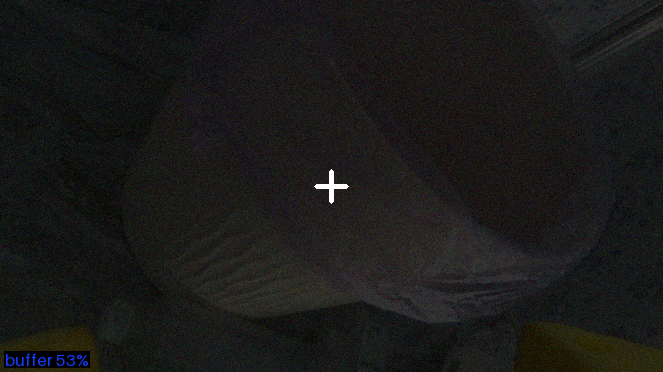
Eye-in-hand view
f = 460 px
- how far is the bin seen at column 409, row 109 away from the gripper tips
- Approximately 35.7cm.
